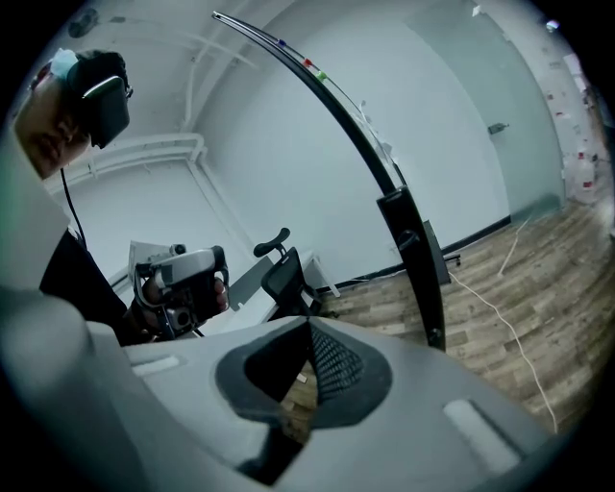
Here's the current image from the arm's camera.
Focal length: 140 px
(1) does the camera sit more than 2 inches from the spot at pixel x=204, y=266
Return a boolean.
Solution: True
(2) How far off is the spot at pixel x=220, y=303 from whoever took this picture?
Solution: Its depth is about 6.7 inches.
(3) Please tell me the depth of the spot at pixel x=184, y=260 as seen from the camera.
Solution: That's 4.9 inches.
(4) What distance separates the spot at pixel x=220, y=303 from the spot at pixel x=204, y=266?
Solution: The distance is about 2.7 inches.
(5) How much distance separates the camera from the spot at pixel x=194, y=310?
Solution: Somewhere near 6.0 inches.
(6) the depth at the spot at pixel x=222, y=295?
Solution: Maybe 6.7 inches.
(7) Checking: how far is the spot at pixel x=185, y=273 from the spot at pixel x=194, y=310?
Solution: The distance is about 2.7 inches.
